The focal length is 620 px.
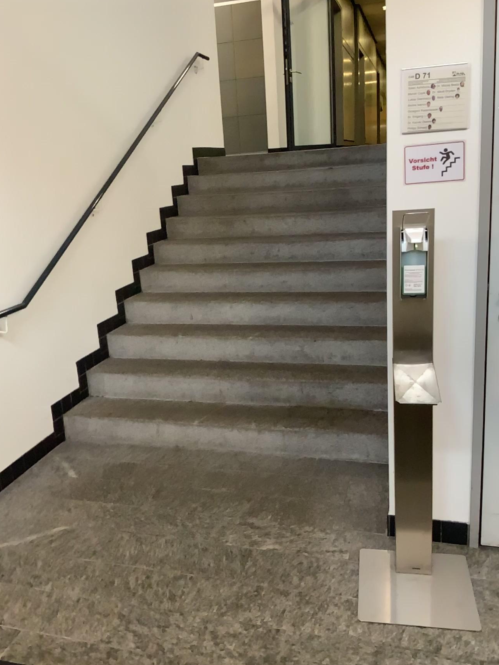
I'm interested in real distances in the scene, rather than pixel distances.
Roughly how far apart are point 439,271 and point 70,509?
196 cm

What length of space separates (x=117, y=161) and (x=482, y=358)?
296cm

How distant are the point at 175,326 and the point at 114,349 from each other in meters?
0.43

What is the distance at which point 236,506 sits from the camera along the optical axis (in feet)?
9.38

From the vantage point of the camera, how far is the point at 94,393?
12.5ft

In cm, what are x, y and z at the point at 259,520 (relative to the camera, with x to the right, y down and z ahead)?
(4, 82, 273)

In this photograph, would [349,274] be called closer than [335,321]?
No

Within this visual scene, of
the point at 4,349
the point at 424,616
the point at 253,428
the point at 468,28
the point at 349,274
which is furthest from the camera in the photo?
the point at 349,274

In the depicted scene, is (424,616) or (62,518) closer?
(424,616)

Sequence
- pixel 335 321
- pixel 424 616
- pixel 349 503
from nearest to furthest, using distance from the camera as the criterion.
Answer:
pixel 424 616
pixel 349 503
pixel 335 321

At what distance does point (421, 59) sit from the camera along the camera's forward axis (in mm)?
2061

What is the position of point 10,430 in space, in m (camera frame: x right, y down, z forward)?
(-1.22, 0.50, 3.16)

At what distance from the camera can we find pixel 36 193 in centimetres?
332

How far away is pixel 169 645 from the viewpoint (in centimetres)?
206

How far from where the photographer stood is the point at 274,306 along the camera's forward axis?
13.5ft

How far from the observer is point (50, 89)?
345 cm

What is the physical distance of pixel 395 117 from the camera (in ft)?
6.88

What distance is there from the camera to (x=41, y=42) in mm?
3347

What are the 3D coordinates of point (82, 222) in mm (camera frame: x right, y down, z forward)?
(-1032, -682, 3791)

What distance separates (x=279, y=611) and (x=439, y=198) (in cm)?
154

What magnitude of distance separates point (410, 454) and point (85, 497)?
1.59m

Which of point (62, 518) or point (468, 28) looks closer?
point (468, 28)

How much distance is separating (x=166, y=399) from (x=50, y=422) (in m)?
0.67
